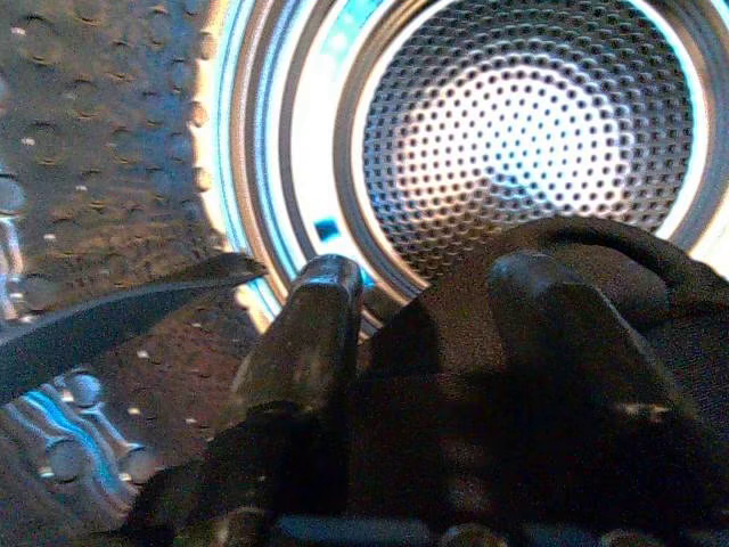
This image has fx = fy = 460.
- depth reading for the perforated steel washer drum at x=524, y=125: 468 millimetres
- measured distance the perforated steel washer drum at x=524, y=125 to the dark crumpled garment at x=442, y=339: 410 millimetres
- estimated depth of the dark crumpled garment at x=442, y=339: 119 millimetres
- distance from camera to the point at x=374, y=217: 526 millimetres
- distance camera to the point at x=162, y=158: 385 millimetres
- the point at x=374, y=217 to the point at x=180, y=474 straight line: 469 millimetres
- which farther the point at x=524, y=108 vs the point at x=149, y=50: The point at x=524, y=108
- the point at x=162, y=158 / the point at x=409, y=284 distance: 285 millimetres
